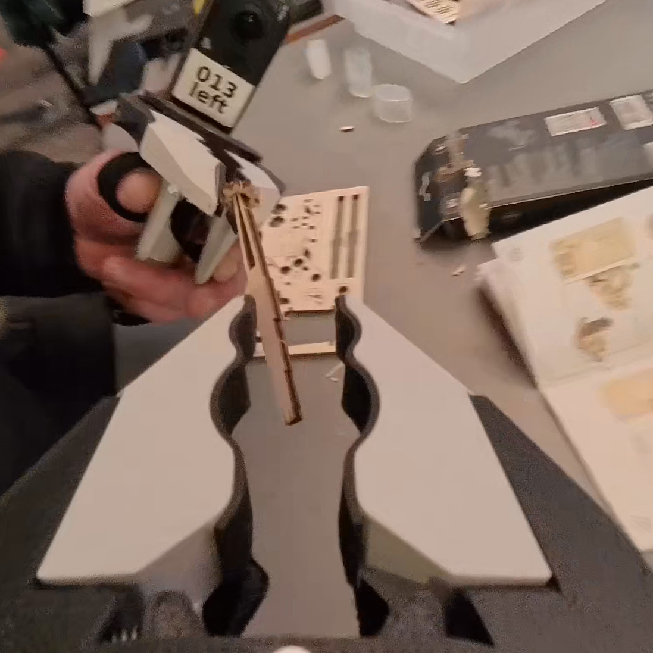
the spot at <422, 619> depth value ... 2.2 inches
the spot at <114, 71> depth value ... 26.1 inches
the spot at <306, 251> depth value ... 15.0 inches
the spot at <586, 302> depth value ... 10.6 inches
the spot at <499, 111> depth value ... 17.1 inches
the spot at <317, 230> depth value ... 15.5 inches
